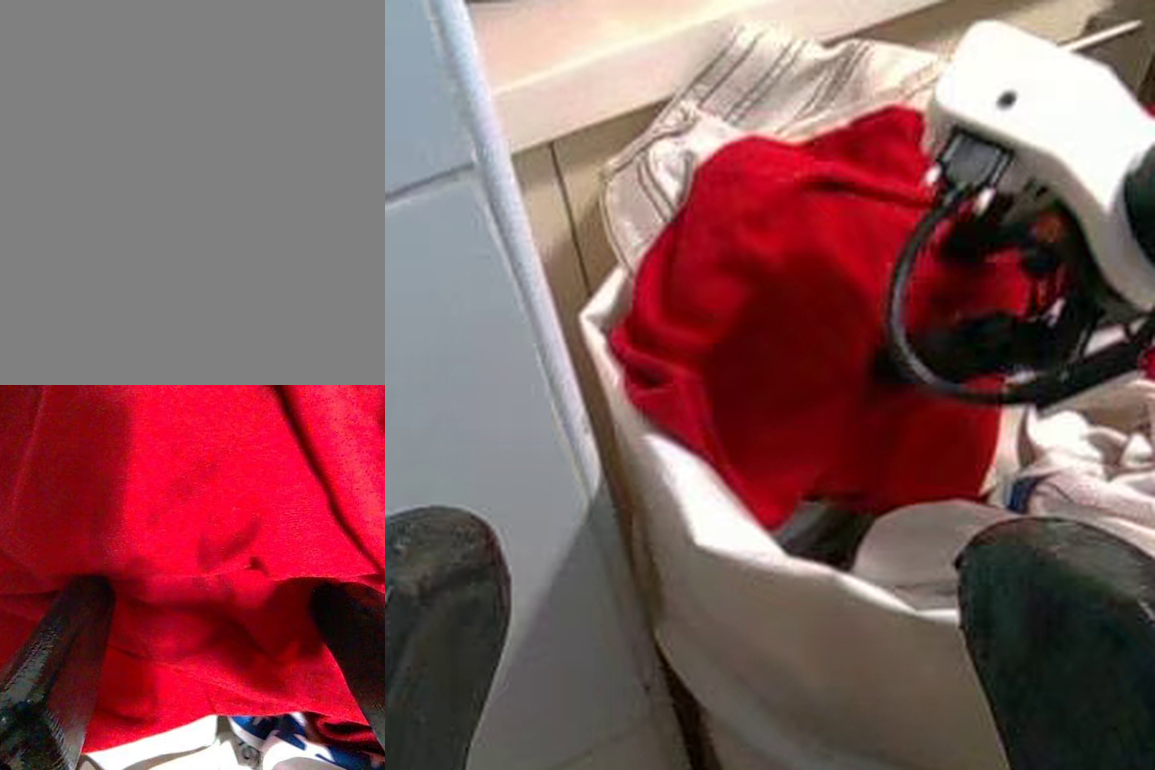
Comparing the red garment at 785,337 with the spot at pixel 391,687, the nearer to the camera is the spot at pixel 391,687.
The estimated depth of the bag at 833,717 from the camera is 38.5 centimeters.
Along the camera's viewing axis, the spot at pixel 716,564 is 36.7 centimeters out.
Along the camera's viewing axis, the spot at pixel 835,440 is 43.1 centimeters out.
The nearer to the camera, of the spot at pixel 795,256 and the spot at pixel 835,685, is the spot at pixel 835,685.
